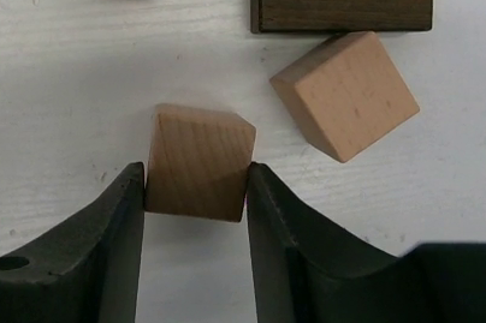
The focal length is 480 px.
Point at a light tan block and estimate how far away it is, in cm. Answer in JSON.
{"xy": [196, 162], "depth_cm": 14.0}
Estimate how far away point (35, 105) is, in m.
0.158
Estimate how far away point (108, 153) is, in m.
0.162
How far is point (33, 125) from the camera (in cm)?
15.8
